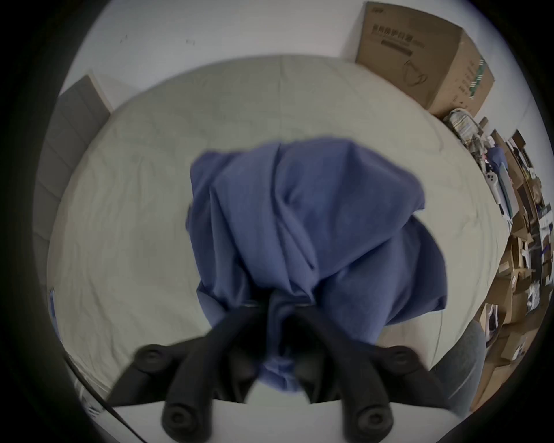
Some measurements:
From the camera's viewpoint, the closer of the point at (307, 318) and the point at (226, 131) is the point at (307, 318).
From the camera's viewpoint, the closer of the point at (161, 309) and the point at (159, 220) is the point at (161, 309).
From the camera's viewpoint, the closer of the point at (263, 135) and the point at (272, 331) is the point at (272, 331).
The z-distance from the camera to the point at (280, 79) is 0.35 metres.
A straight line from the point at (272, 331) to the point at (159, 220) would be 0.19 metres long.
